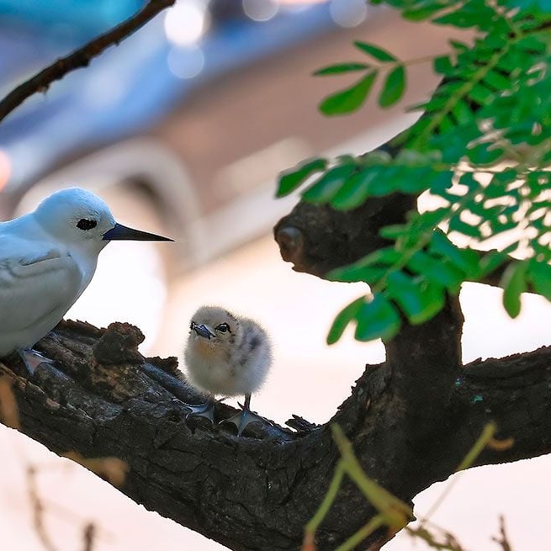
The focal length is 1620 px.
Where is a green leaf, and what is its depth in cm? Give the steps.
Position in the image: (436, 270)
Endpoints: (410, 257), (461, 283)
Size in pixels = sqrt((461 - 410)**2 + (283 - 257)**2) = 57 px
Physical size ~ 3.4 cm
Depth = focal length * physical size / size in pixels = 1620 * 3.4 / 57 = 96.6 cm
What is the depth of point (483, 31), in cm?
103.2
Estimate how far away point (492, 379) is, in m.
1.281
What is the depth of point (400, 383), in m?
1.238
